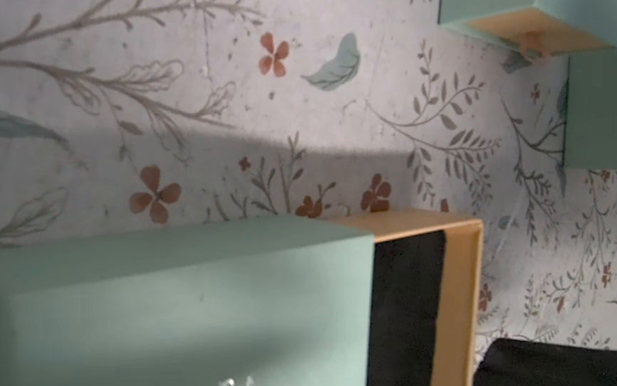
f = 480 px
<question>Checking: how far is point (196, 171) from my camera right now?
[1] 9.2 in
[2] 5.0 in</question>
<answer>[2]</answer>
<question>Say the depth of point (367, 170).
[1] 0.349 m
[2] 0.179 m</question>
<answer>[2]</answer>
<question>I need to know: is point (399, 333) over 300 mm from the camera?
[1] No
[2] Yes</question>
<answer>[1]</answer>
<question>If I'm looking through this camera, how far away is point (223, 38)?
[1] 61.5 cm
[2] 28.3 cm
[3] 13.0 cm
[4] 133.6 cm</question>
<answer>[3]</answer>
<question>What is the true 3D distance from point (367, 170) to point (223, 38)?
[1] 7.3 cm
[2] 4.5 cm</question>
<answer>[1]</answer>
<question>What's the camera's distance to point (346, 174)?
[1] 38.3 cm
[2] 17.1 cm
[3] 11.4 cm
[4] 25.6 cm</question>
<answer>[2]</answer>
